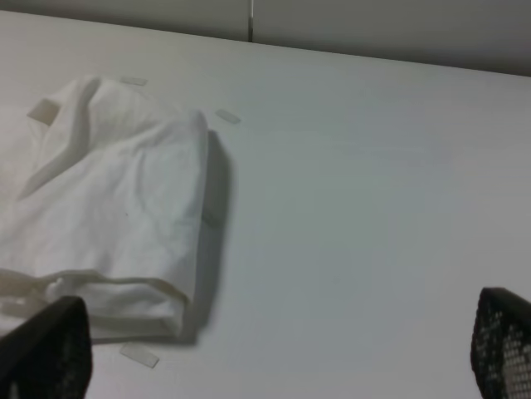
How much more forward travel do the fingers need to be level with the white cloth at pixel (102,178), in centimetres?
It's 27.6 cm.

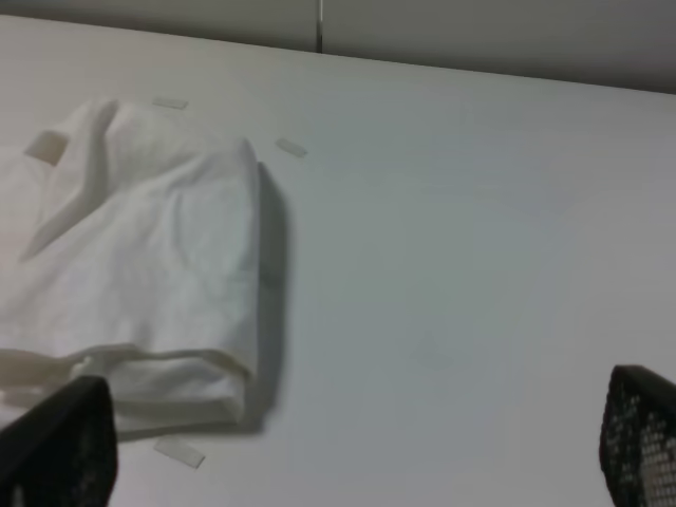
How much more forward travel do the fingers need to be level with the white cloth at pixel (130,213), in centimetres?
It's 28.6 cm.

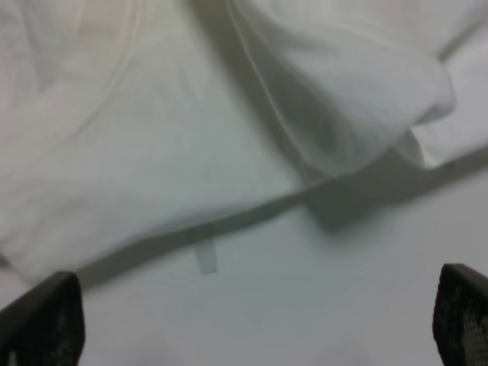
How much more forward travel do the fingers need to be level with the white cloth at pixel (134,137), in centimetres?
It's 9.9 cm.

